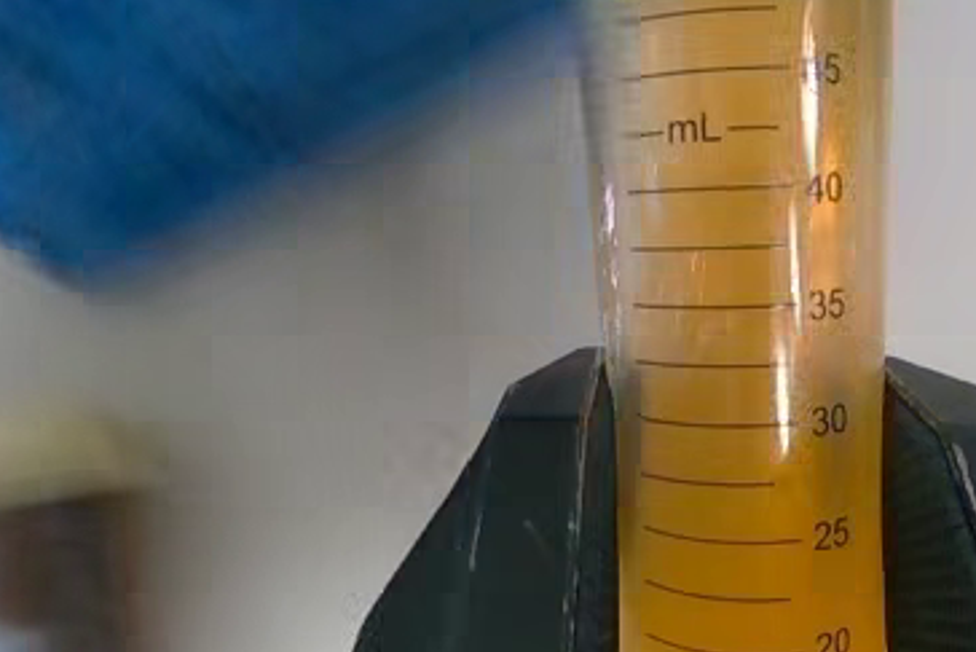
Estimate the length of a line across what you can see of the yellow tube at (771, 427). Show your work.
True size ~ 2.1 cm
Endpoints: (622, 428), (879, 427)
Apparent size = sqrt((879 - 622)**2 + (428 - 427)**2) = 257 px
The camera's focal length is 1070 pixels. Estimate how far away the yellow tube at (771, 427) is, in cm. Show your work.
Depth = focal length * true size / apparent size = 1070 * 2.1 / 257 = 8.7 cm
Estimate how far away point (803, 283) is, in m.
0.08
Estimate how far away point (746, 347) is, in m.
0.08
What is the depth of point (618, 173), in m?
0.09
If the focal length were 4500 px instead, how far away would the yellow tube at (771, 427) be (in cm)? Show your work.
Depth = focal length * true size / apparent size = 4500 * 2.1 / 257 = 36.8 cm
